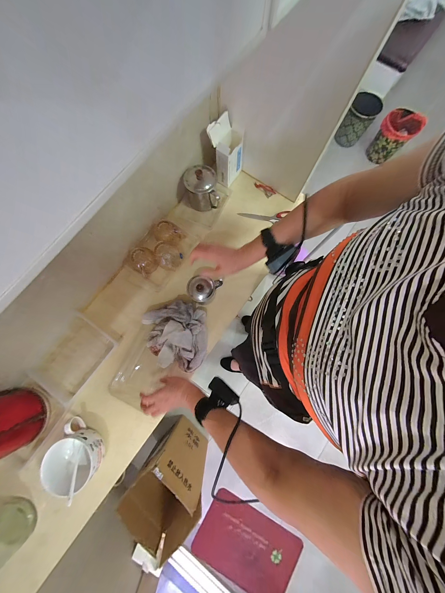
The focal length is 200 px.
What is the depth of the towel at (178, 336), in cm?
58.1
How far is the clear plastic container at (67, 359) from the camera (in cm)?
60.5
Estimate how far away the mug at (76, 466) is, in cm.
52.5
